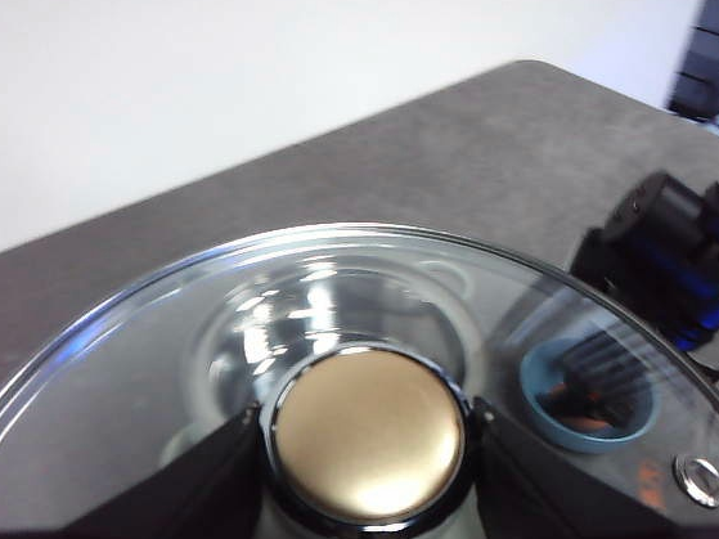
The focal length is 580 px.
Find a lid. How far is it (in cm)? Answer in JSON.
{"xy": [182, 326], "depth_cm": 19.2}
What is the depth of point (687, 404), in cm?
17.4
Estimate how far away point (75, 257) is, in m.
0.784
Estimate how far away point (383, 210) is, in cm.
83.1
